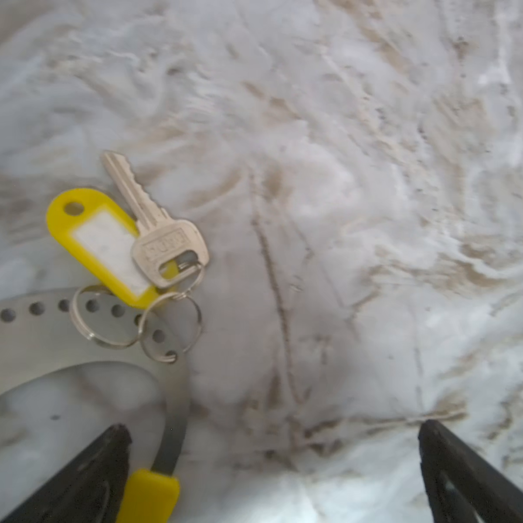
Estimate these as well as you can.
On the wrist cam picture, the short yellow plastic sleeve at x=149, y=496 is away from where the fingers aim, vertically, by 1.2 cm down.
On the wrist cam picture, the flat silvery key at x=171, y=249 is away from where the fingers aim, vertically, by 4.7 cm up.
On the wrist cam picture, the yellow oblong plastic tag at x=103, y=244 is away from where the fingers aim, vertically, by 5.1 cm up.
